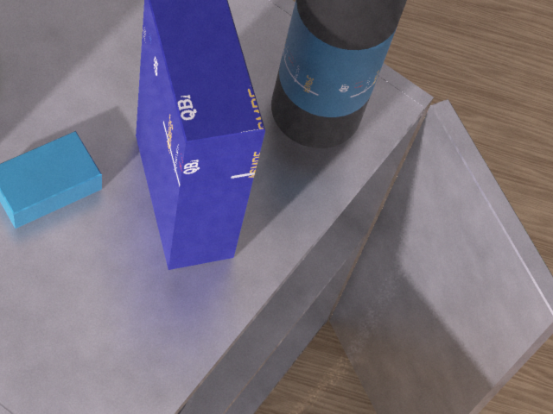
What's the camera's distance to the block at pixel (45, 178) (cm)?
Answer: Approx. 74.8 centimeters
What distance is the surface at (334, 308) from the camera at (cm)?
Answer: Approx. 117.4 centimeters
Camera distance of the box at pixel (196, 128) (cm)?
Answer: Approx. 61.8 centimeters
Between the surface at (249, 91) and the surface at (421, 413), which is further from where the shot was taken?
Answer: The surface at (421, 413)
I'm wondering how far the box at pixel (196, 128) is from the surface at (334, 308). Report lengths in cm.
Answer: Approx. 57.9 centimeters
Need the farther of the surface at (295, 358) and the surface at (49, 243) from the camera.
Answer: The surface at (295, 358)
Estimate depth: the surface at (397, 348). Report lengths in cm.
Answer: Approx. 104.6 centimeters
